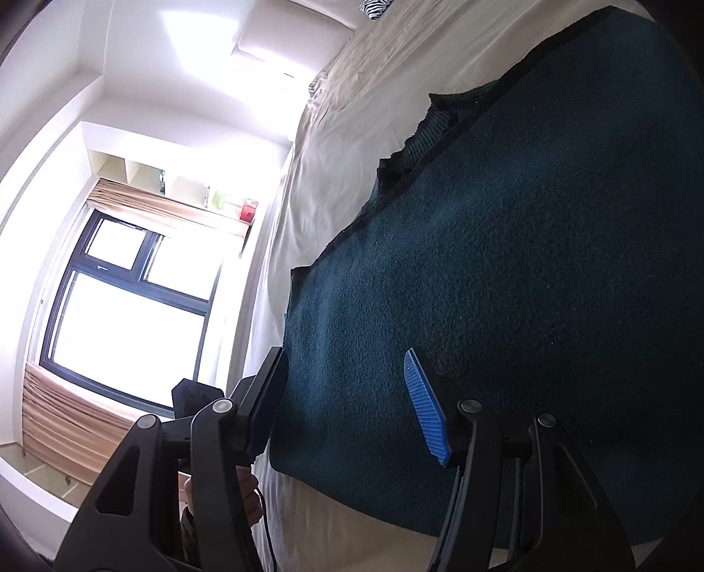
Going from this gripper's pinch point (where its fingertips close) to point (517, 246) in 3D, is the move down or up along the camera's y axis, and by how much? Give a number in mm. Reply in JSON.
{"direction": "up", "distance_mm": 55}

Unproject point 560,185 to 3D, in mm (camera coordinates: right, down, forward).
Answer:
(98, -46, 91)

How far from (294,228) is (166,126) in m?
2.171

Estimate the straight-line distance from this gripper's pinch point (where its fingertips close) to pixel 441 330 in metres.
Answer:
0.051

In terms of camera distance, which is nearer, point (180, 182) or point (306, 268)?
point (306, 268)

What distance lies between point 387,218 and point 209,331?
2521 millimetres

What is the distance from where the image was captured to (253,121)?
74.93 inches

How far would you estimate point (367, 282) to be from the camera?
221 mm

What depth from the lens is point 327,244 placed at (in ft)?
1.096

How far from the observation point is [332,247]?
308mm

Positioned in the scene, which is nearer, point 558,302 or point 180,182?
point 558,302

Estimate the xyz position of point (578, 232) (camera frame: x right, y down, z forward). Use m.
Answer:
(0.094, -0.022, 0.080)

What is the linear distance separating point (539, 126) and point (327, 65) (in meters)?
1.652

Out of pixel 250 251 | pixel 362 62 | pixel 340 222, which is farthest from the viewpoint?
pixel 250 251

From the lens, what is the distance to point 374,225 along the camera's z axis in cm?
23.6

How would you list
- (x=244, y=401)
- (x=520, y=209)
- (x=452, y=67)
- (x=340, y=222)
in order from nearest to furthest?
(x=244, y=401) → (x=520, y=209) → (x=452, y=67) → (x=340, y=222)

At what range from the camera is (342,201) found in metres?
0.331

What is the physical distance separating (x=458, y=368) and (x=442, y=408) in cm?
5.3

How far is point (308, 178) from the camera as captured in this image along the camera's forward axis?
56.1cm

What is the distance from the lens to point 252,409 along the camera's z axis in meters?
0.077

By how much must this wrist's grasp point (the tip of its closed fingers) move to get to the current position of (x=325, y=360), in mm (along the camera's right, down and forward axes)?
(-22, 32, 115)

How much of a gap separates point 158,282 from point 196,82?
6.335 feet

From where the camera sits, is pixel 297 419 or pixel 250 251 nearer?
pixel 297 419

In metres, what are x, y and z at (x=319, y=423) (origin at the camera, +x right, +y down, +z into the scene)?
(-0.026, 0.124, 0.221)

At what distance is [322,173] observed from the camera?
46.7cm

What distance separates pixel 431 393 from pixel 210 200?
2884mm

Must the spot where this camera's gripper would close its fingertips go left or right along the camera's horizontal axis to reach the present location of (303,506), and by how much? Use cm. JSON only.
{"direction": "left", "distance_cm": 4.5}
